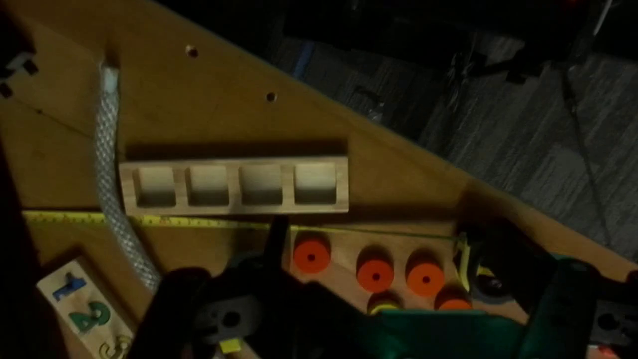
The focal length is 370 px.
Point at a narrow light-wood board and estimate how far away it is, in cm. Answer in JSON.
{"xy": [264, 185], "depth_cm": 34.4}
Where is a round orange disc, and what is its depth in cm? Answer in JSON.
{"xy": [426, 280], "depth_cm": 35.3}
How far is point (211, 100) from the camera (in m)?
0.337
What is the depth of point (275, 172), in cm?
34.0
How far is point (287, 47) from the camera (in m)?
1.174
